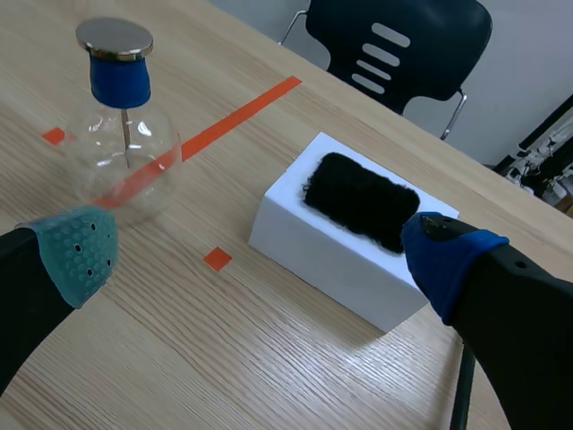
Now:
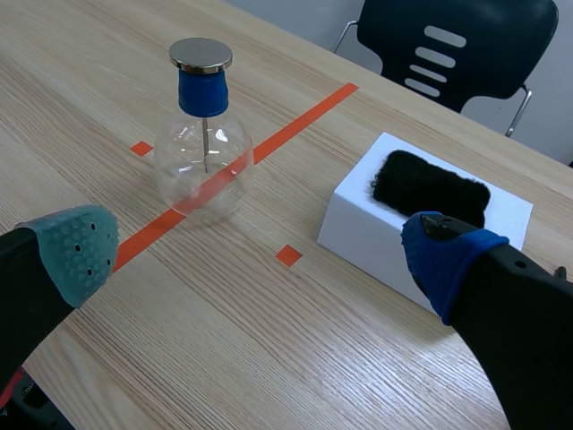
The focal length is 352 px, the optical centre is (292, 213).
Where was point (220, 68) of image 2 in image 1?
[138, 55]
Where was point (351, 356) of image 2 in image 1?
[278, 364]
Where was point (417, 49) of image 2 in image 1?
[364, 45]
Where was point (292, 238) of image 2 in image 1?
[222, 240]
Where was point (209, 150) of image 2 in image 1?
[130, 145]
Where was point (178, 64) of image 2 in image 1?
[88, 48]
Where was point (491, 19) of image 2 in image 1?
[433, 22]
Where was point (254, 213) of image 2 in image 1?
[183, 212]
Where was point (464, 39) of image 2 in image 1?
[408, 40]
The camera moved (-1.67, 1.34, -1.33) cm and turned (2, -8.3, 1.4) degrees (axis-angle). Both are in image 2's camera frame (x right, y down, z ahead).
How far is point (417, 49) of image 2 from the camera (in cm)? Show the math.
Match in image 1: (364, 45)
Lens distortion: small
Corrected for the turn = (364, 45) rotated by (-2, 8.3, -1.4) degrees = (413, 51)
Parallax in x = 413 - 417 = -4 px, too small to triangulate
Estimated depth ≈ 95.1 cm
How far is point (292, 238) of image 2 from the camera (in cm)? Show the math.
Match in image 1: (222, 240)
Lens distortion: small
Corrected for the turn = (222, 240) rotated by (-2, 8.3, -1.4) degrees = (275, 253)
Parallax in x = 275 - 292 = -17 px
Pixels from centre = 275 - 292 = -17 px
Depth = (focal length · move right - pixels from centre · move ahead) / parallax = (352 · (-1.67) - (-17) · (-1.33)) / (-17) = (-587.84 - 22.61) / (-17) = -610.45 / (-17) = 35.9 cm
